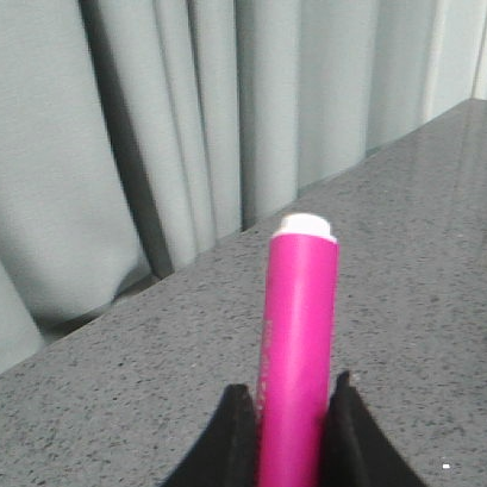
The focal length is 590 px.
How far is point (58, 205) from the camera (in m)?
0.368
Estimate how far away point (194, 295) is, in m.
0.397
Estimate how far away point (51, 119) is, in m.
0.341
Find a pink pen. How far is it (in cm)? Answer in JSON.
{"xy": [300, 282], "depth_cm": 11.4}
